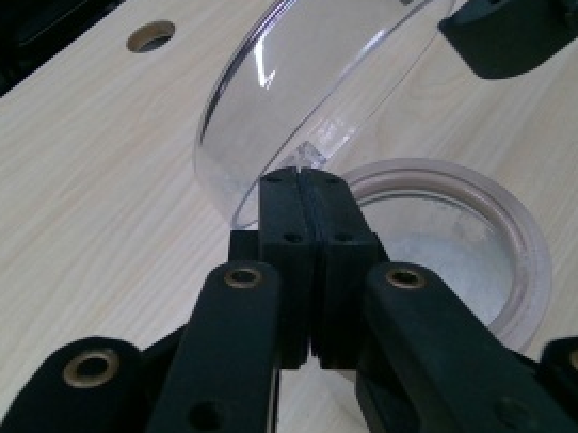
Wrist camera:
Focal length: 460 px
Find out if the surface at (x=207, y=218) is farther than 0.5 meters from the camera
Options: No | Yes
No

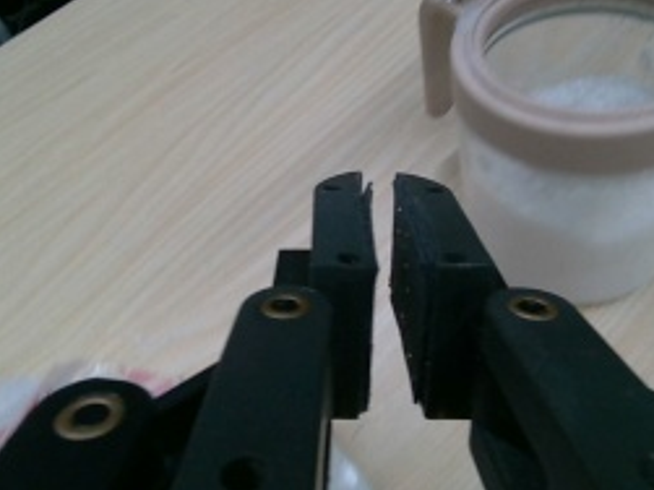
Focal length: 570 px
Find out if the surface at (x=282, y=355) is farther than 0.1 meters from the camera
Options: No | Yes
No

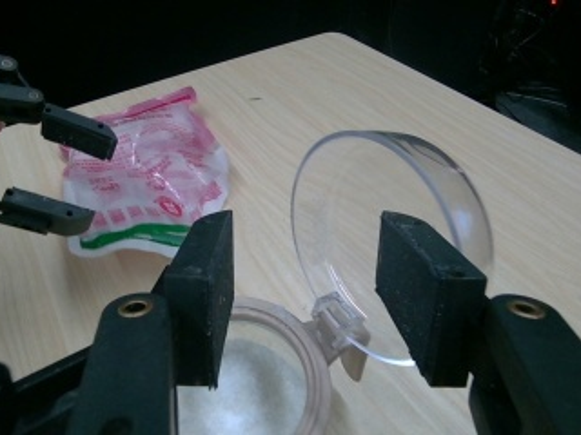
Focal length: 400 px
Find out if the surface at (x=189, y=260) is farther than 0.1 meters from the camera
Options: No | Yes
No

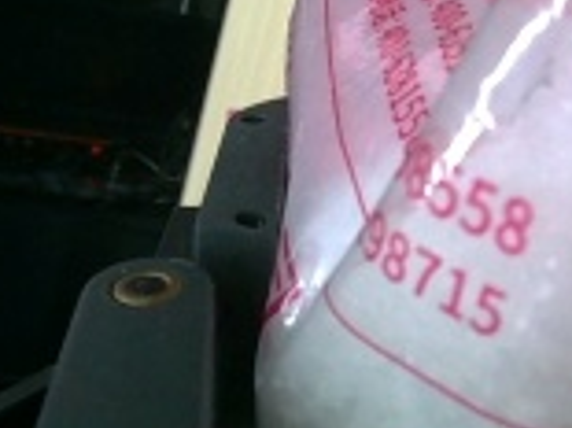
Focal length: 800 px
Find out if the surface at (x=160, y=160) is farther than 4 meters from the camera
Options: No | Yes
No

